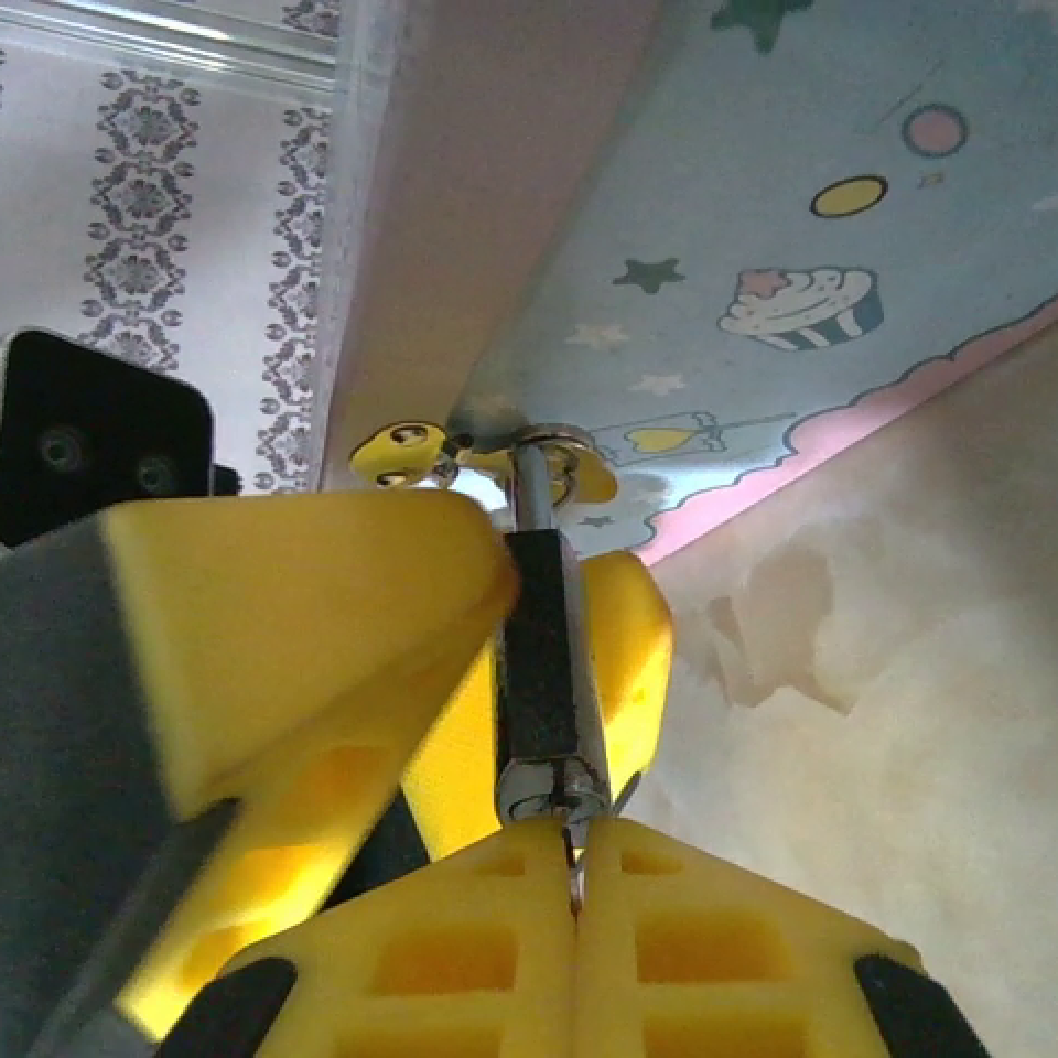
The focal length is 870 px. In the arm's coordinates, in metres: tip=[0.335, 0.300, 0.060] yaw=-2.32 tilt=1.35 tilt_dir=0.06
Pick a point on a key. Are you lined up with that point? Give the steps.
Key: pixel (578, 834)
Spot straight below the gripper: (568, 865)
Error right in the picture ≈ 0.009 m
Error up in the picture ≈ 0.003 m
Picture right, in the arm's axes = (cos(yaw), sin(yaw)) = (cos(-2.32), sin(-2.32)) = (-0.681, -0.732)
Picture up, in the arm's axes = (-sin(yaw), cos(yaw)) = (0.732, -0.681)
Move = error right × picture right + error up × picture up = 0.009 × (-0.681, -0.732) + 0.003 × (0.732, -0.681) = (-0.004, -0.009) m
New position = tip + move = (0.335, 0.300) + (-0.004, -0.009) = (0.331, 0.291) m
Length of the move = √((-0.004)² + (-0.009)²) = 0.010 m
Lined up (within 0.02 m)? 0.010 < 0.02, so yes
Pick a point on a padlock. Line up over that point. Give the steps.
Padlock: pixel (545, 640)
Spot straight below the gripper: (568, 865)
Error right in the picture ≈ 0.002 m
Error up in the picture ≈ 0.024 m
Picture right, in the arm's axes = (cos(yaw), sin(yaw)) = (cos(-2.32), sin(-2.32)) = (-0.681, -0.732)
Picture up, in the arm's axes = (-sin(yaw), cos(yaw)) = (0.732, -0.681)
Move = error right × picture right + error up × picture up = 0.002 × (-0.681, -0.732) + 0.024 × (0.732, -0.681) = (0.016, -0.018) m
New position = tip + move = (0.335, 0.300) + (0.016, -0.018) = (0.351, 0.282) m
Length of the move = √(0.016² + (-0.018)²) = 0.024 m
Lined up already (within 0.02 m)? 0.024 ≥ 0.02, so no
